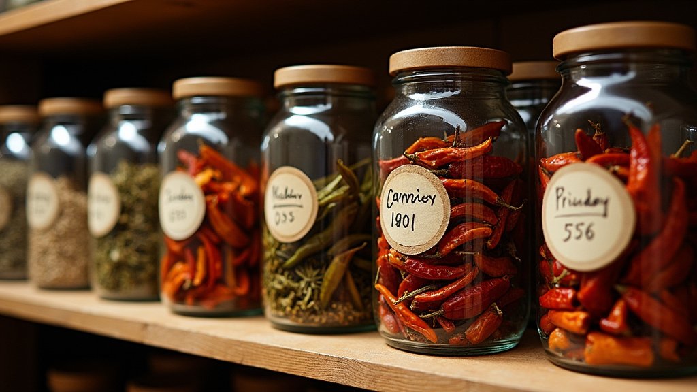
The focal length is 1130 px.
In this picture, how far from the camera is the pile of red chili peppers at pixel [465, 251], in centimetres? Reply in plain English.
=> In camera coordinates, the pile of red chili peppers at pixel [465, 251] has a depth of 65.7 cm.
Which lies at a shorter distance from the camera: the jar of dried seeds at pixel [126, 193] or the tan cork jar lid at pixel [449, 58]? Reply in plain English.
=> Weighing the jar of dried seeds at pixel [126, 193] against the tan cork jar lid at pixel [449, 58] for camera distance, the nearer is the tan cork jar lid.
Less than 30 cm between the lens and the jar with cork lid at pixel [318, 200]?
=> Nope.
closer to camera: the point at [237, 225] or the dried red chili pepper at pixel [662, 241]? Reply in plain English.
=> Of the dried red chili pepper at pixel [662, 241] and the point at [237, 225], the one nearer the lens is the dried red chili pepper at pixel [662, 241].
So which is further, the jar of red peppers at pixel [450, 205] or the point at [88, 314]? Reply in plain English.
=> Of the jar of red peppers at pixel [450, 205] and the point at [88, 314], the one with the larger depth is the point at [88, 314].
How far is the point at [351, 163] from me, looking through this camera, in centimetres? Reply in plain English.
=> Measured from the camera, the point at [351, 163] is 75.5 cm away.
